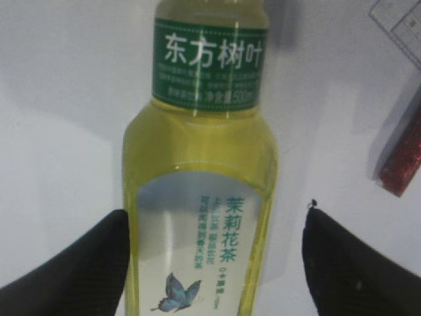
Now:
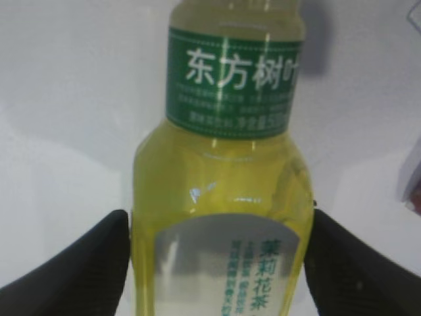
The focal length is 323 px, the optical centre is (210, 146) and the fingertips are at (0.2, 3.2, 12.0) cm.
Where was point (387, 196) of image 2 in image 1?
[359, 175]
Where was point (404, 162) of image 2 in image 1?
[373, 143]
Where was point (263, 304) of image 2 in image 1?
[231, 257]
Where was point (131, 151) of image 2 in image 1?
[122, 131]
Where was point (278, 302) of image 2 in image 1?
[245, 256]
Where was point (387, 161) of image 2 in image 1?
[357, 142]
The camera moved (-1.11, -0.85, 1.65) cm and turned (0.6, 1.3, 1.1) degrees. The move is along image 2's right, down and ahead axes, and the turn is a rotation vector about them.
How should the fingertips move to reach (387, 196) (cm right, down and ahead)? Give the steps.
Same point in image 1: (359, 175)
Lens distortion: small
Corrected for the turn = (359, 175) rotated by (-0.6, -1.3, -1.1) degrees = (351, 175)
Shift in x = 351 − 387 = -36 px
Pixels from centre = 351 − 210 = 141 px
Depth = (focal length × move right − pixels from centre × move ahead) / shift = (323 × (-1.11) − 141 × 1.65) / (-36) = (-358.53 − 232.65) / (-36) = -591.18 / (-36) = 16.4 cm
Right of the camera = (x − centre x) × depth / focal length = (387 − 210) × 16.4 / 323 = 9.0 cm
Down from the camera = (y − centre y) × depth / focal length = (196 − 146) × 16.4 / 323 = 2.5 cm
From the fingertips = (right, down, depth) − fingertips = (9.0, 2.5, 16.4) − (0.2, 3.2, 12.0) = (8.8, -0.7, 4.4) cm
Would closing now pinch that exact spot? no
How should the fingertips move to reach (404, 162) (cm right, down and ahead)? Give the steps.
Same point in image 1: (373, 143)
Lens distortion: small
Corrected for the turn = (373, 143) rotated by (-0.6, -1.3, -1.1) degrees = (364, 143)
Shift in x = 364 − 404 = -40 px
Pixels from centre = 364 − 210 = 154 px
Depth = (focal length × move right − pixels from centre × move ahead) / shift = (323 × (-1.11) − 154 × 1.65) / (-40) = (-358.53 − 254.1) / (-40) = -612.63 / (-40) = 15.3 cm
Right of the camera = (x − centre x) × depth / focal length = (404 − 210) × 15.3 / 323 = 9.2 cm
Down from the camera = (y − centre y) × depth / focal length = (162 − 146) × 15.3 / 323 = 0.8 cm
From the fingertips = (right, down, depth) − fingertips = (9.2, 0.8, 15.3) − (0.2, 3.2, 12.0) = (9.0, -2.4, 3.3) cm
Would closing now pinch that exact spot? no
